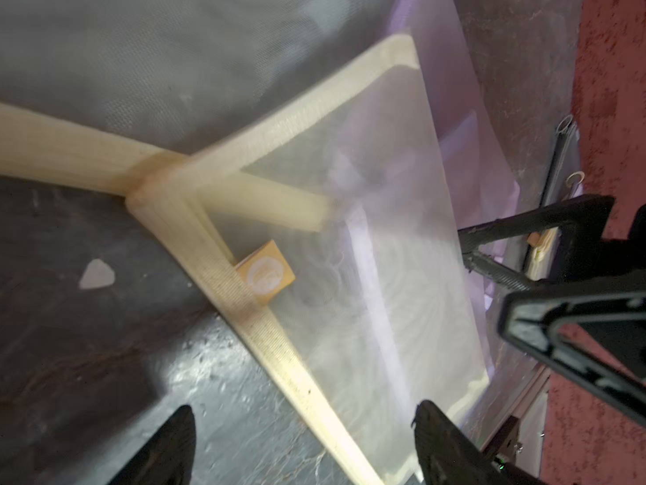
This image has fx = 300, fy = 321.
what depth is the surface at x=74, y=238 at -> 80 mm
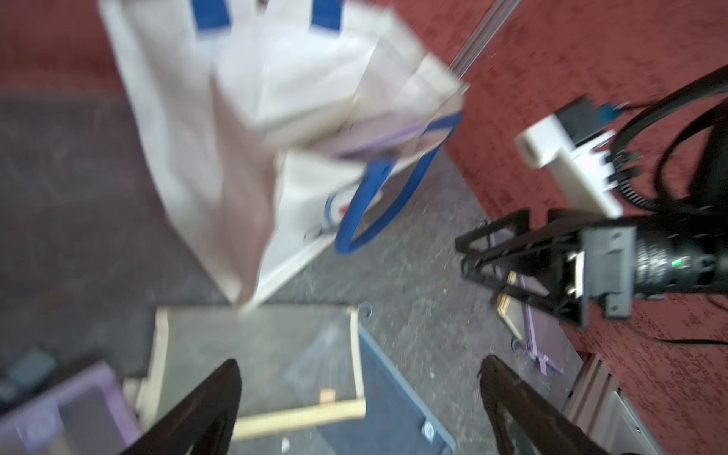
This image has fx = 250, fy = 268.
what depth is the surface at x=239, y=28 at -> 246 mm
